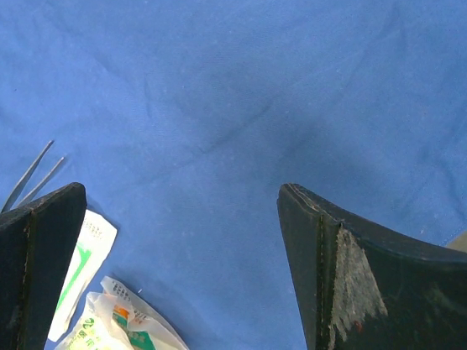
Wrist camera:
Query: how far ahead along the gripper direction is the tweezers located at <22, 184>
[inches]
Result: ~3.5 in
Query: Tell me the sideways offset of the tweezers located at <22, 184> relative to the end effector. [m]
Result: 0.151 m to the left
